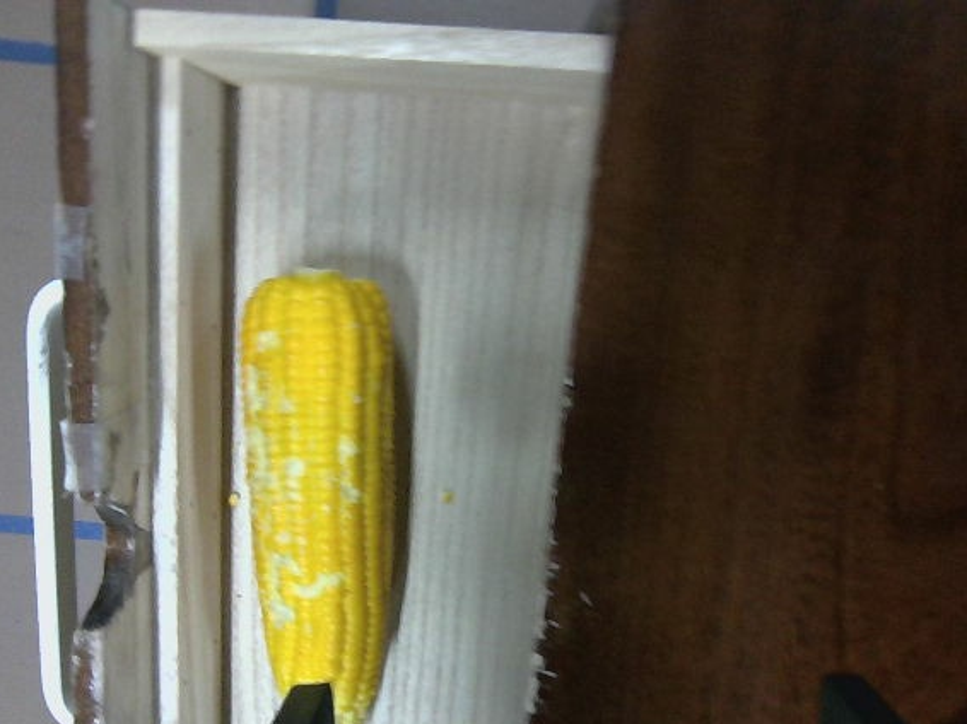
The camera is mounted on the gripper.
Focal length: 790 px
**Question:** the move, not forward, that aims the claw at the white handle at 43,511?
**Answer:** 17.6 centimeters left / 1.0 centimeters up

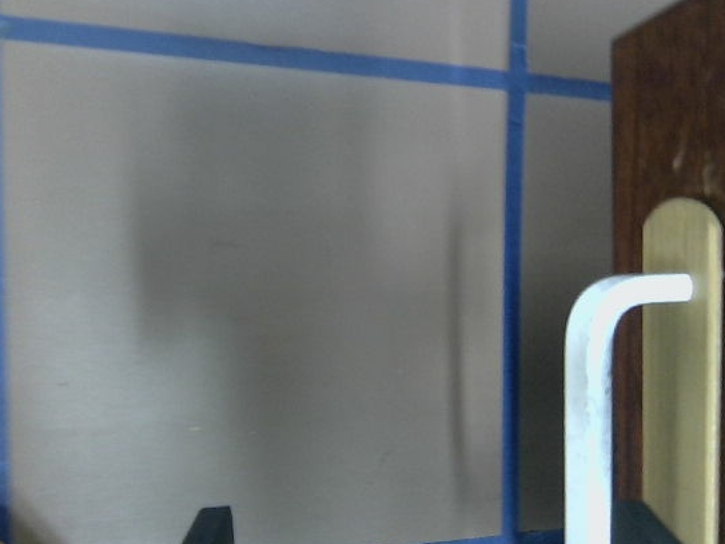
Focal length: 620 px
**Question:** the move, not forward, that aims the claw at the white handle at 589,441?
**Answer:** 5.4 centimeters right / 1.0 centimeters up

